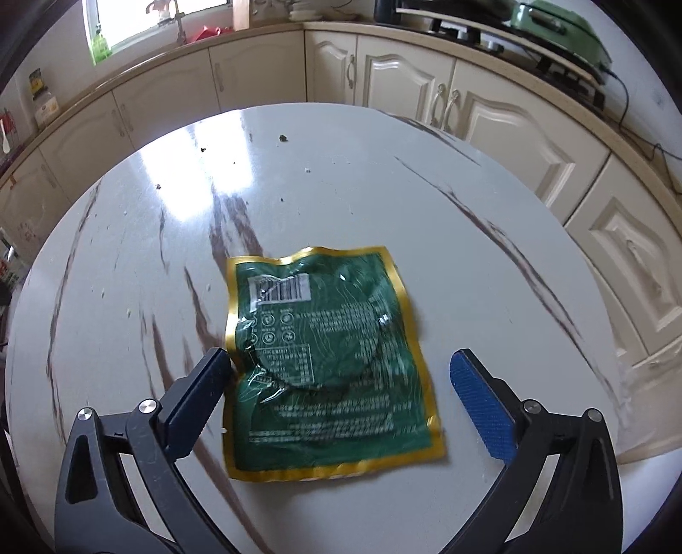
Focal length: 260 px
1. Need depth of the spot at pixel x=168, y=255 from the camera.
5.8 in
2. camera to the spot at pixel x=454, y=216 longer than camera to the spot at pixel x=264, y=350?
yep
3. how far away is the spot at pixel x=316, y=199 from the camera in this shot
6.9 in
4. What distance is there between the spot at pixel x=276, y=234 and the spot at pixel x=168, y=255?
3.0 in
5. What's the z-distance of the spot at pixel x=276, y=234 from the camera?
6.2 in
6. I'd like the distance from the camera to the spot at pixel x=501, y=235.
6.3 in
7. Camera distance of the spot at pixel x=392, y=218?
6.5 in
